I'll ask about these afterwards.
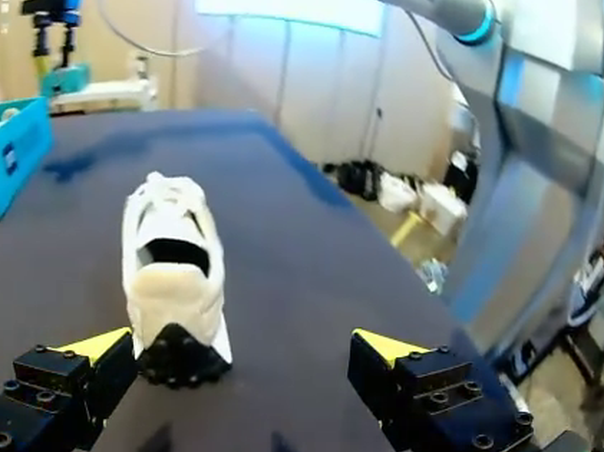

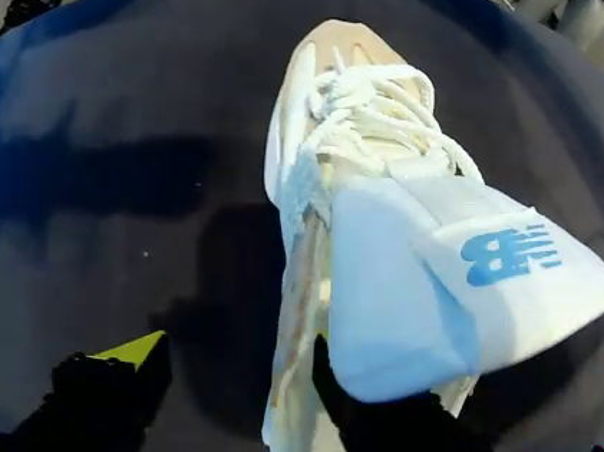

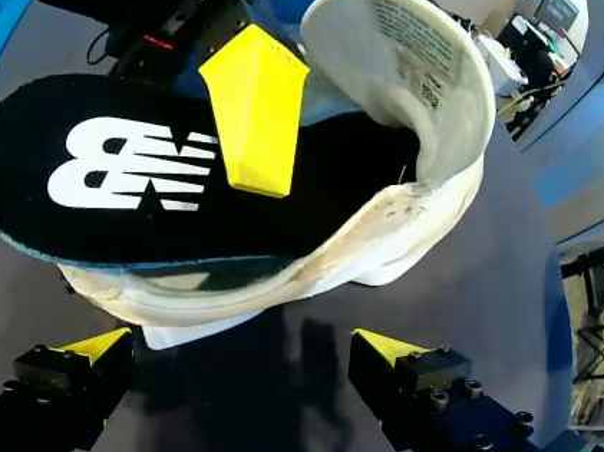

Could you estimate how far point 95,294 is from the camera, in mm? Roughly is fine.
80 mm
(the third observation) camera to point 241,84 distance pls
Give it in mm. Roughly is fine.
73 mm
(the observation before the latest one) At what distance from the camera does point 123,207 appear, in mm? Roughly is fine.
189 mm
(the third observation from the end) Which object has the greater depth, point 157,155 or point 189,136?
point 189,136
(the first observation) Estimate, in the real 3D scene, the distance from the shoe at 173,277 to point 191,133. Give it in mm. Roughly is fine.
669 mm
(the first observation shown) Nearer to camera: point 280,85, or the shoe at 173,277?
the shoe at 173,277
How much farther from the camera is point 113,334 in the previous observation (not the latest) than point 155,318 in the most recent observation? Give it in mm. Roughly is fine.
86 mm
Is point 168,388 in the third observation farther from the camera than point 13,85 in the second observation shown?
nope
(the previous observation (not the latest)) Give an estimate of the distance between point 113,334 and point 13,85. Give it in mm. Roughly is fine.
303 mm
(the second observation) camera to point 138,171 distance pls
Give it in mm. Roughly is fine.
193 mm
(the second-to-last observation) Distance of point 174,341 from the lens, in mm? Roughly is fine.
182 mm
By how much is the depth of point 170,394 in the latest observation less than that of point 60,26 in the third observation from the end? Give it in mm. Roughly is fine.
1220 mm
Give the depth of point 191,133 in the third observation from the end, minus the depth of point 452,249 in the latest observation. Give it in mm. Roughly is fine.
515 mm
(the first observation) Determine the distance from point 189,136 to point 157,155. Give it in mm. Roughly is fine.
156 mm
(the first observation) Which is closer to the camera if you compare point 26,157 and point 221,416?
point 221,416
